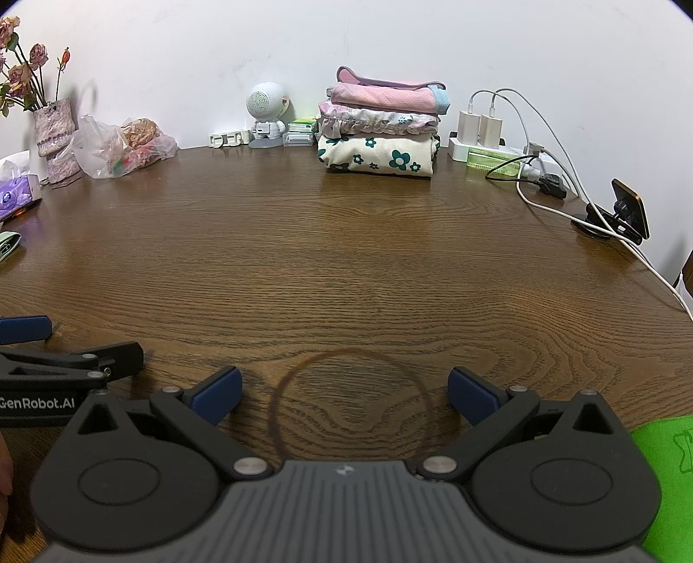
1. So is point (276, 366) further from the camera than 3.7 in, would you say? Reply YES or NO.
YES
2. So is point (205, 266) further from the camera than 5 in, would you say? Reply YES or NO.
YES
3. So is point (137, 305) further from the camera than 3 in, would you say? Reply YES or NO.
YES
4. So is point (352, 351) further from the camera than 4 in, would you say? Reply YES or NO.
YES
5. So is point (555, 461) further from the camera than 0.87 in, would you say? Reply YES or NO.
YES
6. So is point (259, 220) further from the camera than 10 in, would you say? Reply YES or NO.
YES
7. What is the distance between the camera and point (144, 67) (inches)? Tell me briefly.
Around 20.5 in.
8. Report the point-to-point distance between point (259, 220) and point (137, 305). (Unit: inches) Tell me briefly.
Somewhere around 6.1 in.
